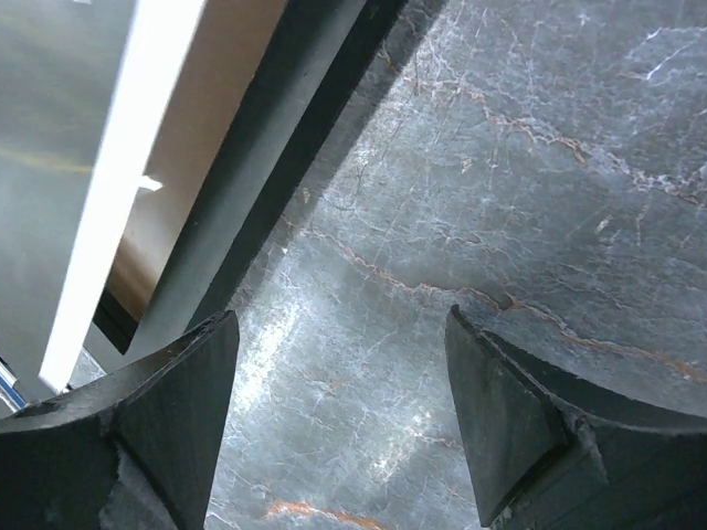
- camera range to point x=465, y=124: 13.5 centimeters
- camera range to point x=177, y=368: 9.5 centimeters
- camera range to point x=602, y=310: 13.3 centimeters
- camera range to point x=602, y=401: 7.8 centimeters
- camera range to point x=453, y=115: 13.6 centimeters
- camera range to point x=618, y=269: 12.7 centimeters
